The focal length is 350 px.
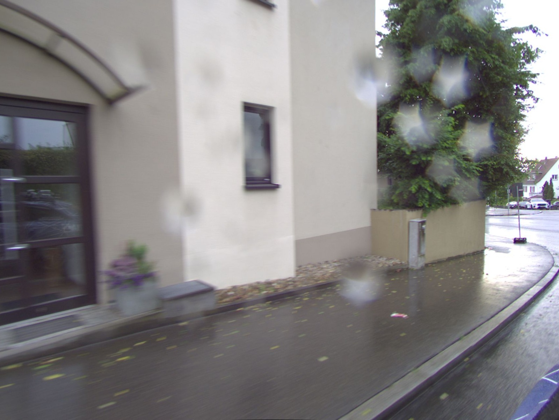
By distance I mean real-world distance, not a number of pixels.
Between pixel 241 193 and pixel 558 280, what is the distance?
6.98 meters

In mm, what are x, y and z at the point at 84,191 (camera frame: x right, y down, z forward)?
(-2185, -194, 3853)

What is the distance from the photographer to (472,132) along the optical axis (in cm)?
1075

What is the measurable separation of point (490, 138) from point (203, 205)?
9.87 m

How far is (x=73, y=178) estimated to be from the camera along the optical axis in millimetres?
3773

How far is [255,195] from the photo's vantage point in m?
5.42

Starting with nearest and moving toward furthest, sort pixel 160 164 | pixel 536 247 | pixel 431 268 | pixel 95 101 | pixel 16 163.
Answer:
pixel 16 163 < pixel 95 101 < pixel 160 164 < pixel 431 268 < pixel 536 247

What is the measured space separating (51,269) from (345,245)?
5.62 m

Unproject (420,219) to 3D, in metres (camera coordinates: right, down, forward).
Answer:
(3.17, 0.20, 7.86)

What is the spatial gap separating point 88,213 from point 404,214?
6560mm

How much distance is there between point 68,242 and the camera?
3.71 meters

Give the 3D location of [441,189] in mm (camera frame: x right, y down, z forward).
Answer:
(4280, -525, 9223)

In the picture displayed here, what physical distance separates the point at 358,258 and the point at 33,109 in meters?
6.59

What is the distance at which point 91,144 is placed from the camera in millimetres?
3854

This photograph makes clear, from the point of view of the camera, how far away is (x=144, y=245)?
4185 mm

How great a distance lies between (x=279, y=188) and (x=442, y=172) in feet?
16.7

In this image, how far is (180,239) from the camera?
14.9ft

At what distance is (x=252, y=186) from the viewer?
5.22m

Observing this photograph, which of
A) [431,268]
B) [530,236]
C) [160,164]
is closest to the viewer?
[160,164]

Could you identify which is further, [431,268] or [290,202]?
[431,268]

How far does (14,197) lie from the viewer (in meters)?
3.28

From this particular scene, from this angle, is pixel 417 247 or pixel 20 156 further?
pixel 417 247

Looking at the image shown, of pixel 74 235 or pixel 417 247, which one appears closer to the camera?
pixel 74 235
